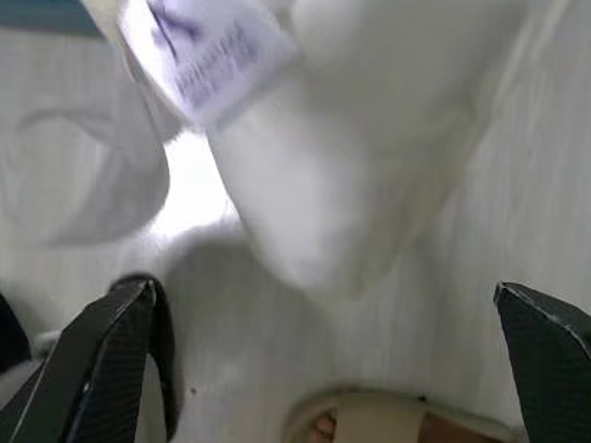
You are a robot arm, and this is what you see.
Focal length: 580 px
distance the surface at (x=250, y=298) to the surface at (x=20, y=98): 12 inches
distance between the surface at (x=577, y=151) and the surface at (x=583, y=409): 24 inches
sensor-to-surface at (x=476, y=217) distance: 24 inches
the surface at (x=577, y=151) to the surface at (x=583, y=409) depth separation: 21 inches
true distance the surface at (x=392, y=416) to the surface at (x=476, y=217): 9 inches
